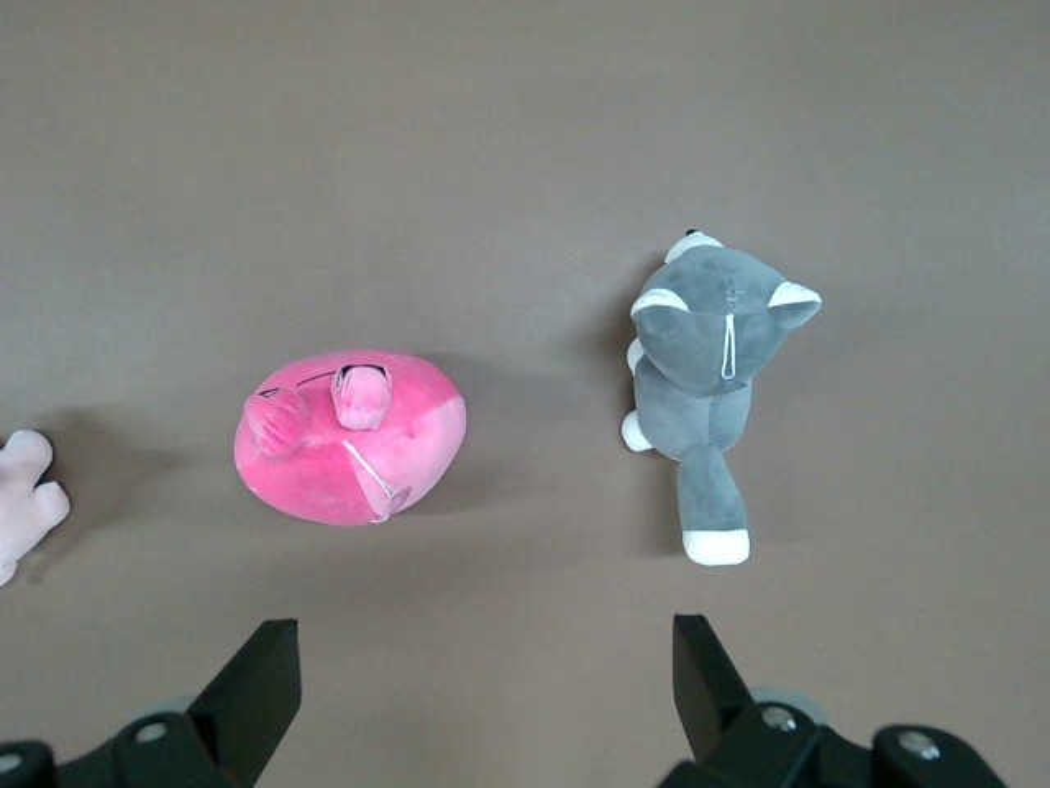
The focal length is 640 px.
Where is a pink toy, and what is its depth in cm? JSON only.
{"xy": [348, 434], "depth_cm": 45.8}
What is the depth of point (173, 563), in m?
0.62
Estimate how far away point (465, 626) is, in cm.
62.3
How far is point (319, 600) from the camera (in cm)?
62.0
